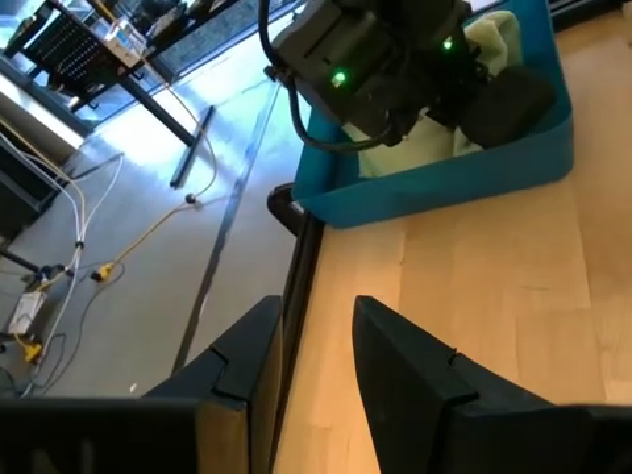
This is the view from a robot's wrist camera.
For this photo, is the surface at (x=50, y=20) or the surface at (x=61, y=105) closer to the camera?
The surface at (x=50, y=20)
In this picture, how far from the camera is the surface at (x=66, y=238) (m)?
3.38 m
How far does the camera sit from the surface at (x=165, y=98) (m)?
3.51 m
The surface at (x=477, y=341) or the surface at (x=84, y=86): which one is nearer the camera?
The surface at (x=477, y=341)
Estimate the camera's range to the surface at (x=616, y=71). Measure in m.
0.40 m
